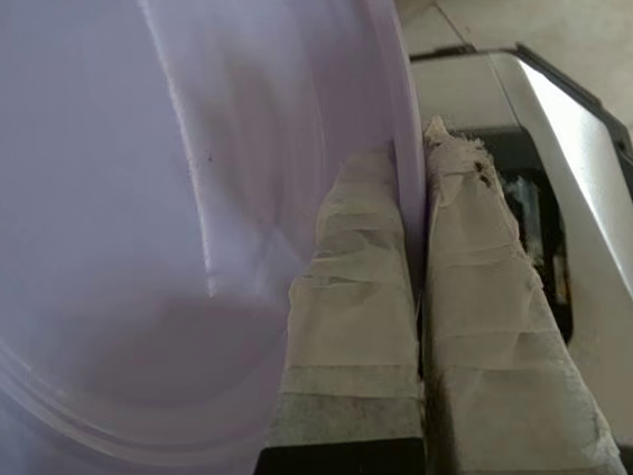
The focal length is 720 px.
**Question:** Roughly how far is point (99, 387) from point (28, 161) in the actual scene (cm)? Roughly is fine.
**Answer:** About 6 centimetres, straight-line.

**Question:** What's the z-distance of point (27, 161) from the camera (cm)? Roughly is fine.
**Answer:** 19 centimetres, roughly.

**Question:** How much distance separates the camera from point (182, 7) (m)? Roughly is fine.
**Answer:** About 0.16 metres from the camera.

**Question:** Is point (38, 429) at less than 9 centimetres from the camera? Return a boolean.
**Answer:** false

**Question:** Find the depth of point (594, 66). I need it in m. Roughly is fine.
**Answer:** It's about 1.02 metres away.

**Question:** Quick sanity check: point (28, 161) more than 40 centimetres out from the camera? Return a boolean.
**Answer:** false

